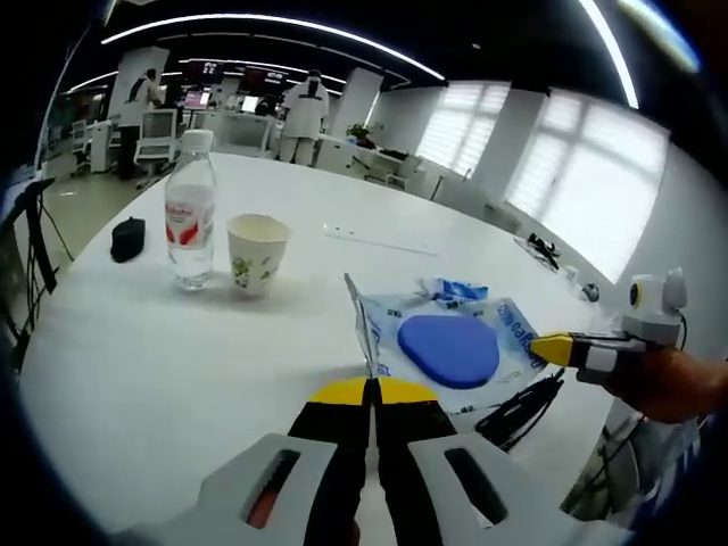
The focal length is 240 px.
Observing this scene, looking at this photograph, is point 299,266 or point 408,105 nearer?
point 299,266

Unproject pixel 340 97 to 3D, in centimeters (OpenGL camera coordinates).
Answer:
(-80.3, 445.5, -494.5)

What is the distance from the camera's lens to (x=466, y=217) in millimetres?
1229

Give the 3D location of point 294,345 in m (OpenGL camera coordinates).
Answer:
(-0.081, -0.077, -0.233)

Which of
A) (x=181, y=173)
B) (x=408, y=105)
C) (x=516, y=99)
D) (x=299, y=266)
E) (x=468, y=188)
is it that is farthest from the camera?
(x=408, y=105)

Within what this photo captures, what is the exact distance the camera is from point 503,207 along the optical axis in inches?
104.20

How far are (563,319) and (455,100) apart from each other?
180.68 inches

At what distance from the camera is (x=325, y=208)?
58.1 centimetres

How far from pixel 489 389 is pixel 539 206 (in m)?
2.837

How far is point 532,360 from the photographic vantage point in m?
0.194

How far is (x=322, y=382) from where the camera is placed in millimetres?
209

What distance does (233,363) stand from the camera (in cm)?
18.5

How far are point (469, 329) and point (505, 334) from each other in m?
0.052

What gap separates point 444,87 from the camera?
12.454 feet

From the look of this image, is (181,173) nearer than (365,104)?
Yes

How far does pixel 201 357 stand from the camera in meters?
0.173

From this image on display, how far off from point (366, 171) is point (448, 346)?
12.231 feet

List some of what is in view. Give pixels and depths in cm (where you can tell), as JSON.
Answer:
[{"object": "paper cup", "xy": [257, 254], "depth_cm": 22.5}, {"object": "upright water bottle", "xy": [191, 224]}, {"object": "clear plastic bag", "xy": [449, 341]}, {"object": "white table", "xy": [171, 352]}, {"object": "black cable", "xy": [523, 407]}]
